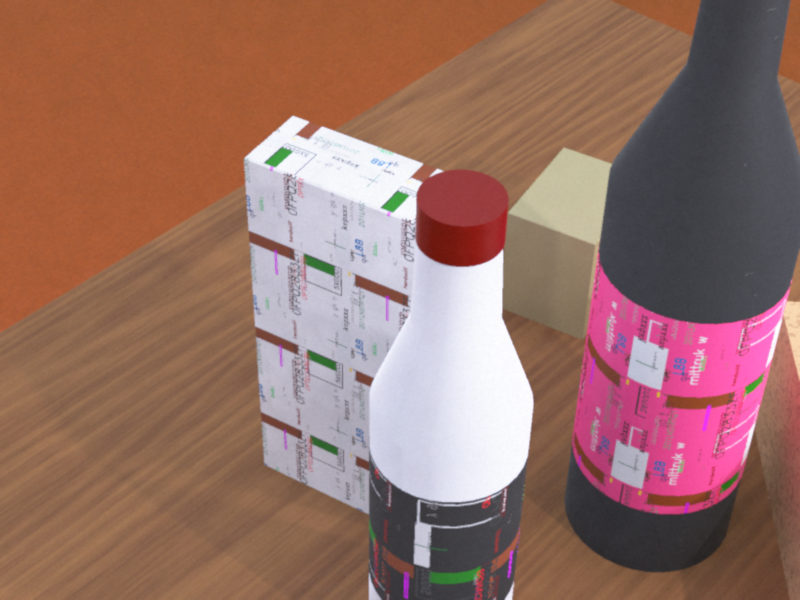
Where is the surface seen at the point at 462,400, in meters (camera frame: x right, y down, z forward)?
(0.022, 0.035, 0.510)

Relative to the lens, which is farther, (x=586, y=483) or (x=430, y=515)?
(x=586, y=483)

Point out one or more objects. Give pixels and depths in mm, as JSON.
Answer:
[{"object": "bottle", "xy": [450, 411], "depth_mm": 511}]

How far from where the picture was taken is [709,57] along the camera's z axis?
50.9 centimetres

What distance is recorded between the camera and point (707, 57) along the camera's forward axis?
1.673ft

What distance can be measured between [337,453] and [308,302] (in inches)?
3.37

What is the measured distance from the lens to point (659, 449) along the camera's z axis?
603 millimetres

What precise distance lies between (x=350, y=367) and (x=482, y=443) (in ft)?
0.379

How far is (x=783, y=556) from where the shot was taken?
2.161 ft

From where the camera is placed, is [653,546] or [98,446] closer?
[653,546]

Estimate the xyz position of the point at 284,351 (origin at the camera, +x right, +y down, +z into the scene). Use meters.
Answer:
(-0.050, 0.022, 0.638)

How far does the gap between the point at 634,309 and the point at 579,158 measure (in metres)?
0.225

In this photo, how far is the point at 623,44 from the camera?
3.218 feet

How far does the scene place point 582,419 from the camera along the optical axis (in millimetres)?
632

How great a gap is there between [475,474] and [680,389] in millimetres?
102

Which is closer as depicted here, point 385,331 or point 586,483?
point 385,331

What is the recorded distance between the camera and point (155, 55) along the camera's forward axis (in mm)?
2594

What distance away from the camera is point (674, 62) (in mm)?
965
